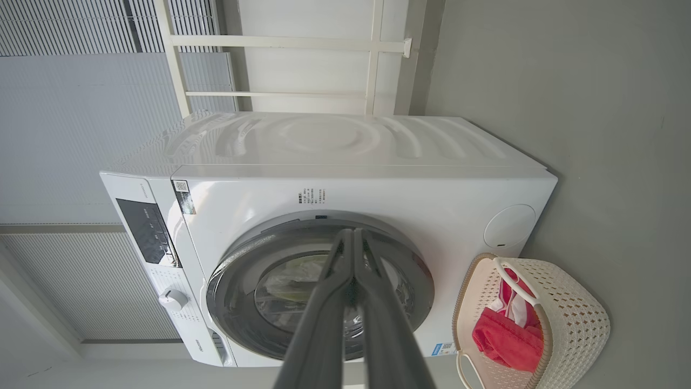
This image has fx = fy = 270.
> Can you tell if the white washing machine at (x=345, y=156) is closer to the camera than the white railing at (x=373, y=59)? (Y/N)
Y.
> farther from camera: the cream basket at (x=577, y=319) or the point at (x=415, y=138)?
The point at (x=415, y=138) is more distant.
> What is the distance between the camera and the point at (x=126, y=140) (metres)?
The depth is 1.135m.
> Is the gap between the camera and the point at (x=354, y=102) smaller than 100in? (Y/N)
Y.
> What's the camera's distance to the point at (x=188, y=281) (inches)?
Roughly 20.8in.
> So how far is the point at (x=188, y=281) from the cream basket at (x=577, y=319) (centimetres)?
Estimated: 66.8cm.
